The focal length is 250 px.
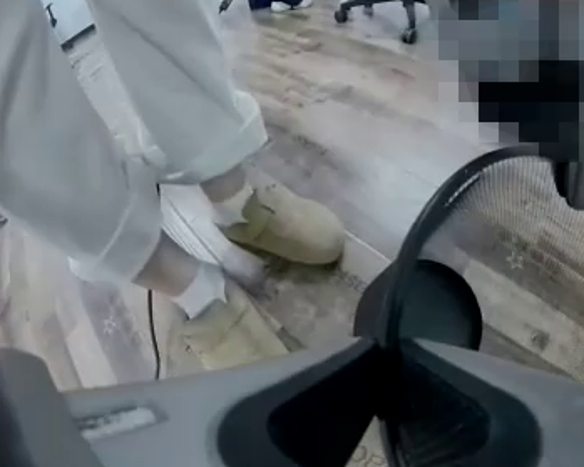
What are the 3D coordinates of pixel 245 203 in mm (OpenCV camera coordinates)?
(-77, -48, 428)

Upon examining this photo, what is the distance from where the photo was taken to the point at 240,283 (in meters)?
0.48

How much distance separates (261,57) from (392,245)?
92.2cm

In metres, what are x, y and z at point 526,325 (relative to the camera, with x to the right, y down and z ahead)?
(0.379, 0.176, 0.295)

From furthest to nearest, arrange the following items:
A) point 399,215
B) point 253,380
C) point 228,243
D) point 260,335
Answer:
point 228,243
point 399,215
point 260,335
point 253,380

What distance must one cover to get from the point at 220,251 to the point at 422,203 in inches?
16.36

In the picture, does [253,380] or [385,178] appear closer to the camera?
[253,380]

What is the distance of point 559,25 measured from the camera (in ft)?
0.13

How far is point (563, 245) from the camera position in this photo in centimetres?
31.9

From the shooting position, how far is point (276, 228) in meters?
0.43

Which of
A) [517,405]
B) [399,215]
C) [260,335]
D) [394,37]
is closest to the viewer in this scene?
[517,405]

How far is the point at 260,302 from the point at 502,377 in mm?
423

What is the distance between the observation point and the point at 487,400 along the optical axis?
0.05 m

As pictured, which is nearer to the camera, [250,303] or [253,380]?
[253,380]

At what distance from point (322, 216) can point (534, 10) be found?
409mm

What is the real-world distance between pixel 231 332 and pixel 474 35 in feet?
1.39

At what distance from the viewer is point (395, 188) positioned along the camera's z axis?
487 millimetres

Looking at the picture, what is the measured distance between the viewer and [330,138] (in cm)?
59.8

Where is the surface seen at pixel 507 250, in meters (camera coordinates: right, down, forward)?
(0.399, 0.043, 0.359)

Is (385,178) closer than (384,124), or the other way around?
(385,178)

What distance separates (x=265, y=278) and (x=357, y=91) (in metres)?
0.59

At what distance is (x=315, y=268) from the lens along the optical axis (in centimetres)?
45.6

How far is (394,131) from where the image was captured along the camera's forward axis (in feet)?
1.85
